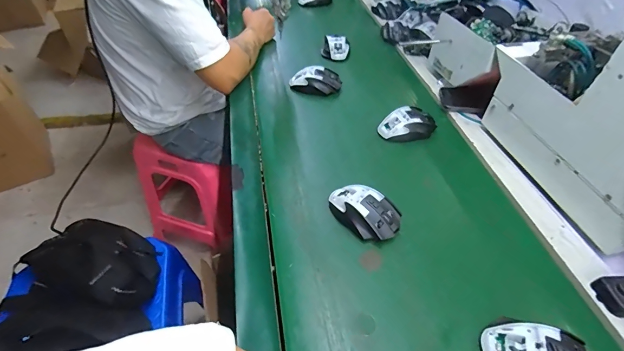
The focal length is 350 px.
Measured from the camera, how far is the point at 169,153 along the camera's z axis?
3.366 feet

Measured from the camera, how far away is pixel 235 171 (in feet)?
1.960

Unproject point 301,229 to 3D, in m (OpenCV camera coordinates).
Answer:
(-0.016, 0.082, 0.523)

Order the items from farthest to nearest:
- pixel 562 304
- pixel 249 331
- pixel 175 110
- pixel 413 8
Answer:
pixel 413 8 → pixel 175 110 → pixel 562 304 → pixel 249 331

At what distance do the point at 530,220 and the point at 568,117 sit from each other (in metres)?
0.168

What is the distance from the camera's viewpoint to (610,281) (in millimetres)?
462

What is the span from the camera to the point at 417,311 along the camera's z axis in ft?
1.430

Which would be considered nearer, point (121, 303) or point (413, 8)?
point (121, 303)

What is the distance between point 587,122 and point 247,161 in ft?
1.741

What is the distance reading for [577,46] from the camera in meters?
0.553

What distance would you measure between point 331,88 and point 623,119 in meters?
0.512

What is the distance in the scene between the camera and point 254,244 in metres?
0.489

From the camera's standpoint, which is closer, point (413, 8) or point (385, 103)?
point (385, 103)

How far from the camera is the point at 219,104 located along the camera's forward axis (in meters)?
0.952

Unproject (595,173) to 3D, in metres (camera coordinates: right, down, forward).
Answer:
(0.407, -0.003, 0.496)

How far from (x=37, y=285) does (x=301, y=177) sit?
52.8cm

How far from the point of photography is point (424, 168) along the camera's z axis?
66.1 cm

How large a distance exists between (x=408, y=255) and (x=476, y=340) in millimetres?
130

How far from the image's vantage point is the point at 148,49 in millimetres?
801

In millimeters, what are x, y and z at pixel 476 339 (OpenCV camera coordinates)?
(201, 200, 421)

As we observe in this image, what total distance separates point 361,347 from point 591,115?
0.452 meters

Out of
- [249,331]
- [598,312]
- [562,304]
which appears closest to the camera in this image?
[249,331]

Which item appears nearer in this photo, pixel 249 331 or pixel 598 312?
pixel 249 331
